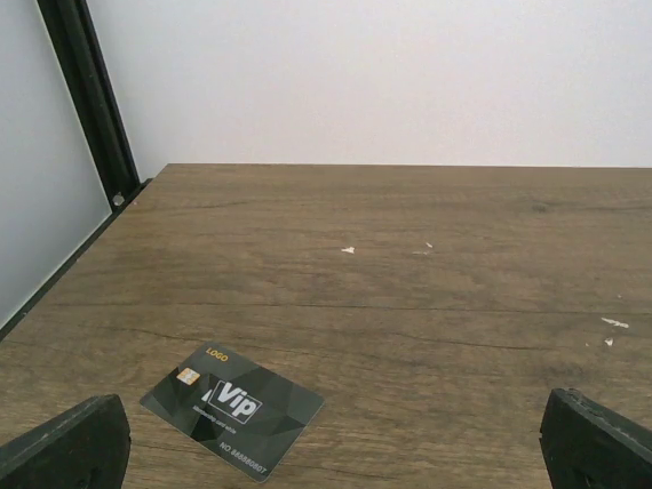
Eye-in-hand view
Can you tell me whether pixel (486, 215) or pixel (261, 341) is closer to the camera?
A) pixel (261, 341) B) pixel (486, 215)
A
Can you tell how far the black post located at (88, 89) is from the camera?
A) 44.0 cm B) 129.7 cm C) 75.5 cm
A
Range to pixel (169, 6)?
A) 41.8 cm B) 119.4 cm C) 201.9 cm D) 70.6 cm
A
